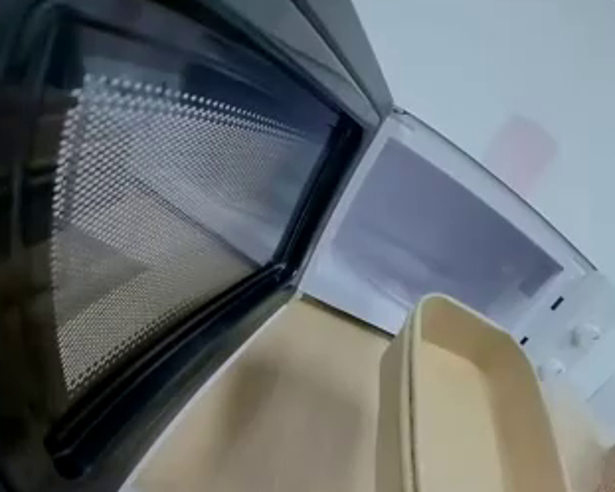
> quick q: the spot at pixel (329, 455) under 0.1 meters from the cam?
no
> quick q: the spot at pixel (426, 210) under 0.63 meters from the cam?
yes
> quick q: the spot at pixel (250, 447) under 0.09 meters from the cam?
no
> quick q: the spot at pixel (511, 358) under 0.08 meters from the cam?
no
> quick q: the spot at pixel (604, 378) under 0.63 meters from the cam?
no
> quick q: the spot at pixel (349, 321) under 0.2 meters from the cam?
no
